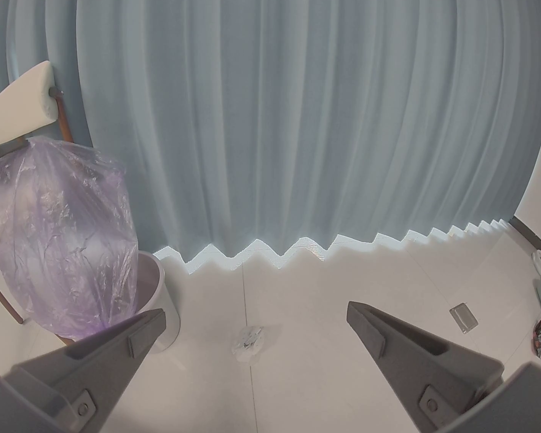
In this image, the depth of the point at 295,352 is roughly 19.2 inches.
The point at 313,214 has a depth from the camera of 30.1 inches.
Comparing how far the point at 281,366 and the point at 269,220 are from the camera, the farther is the point at 269,220.
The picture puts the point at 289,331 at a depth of 21.4 inches.
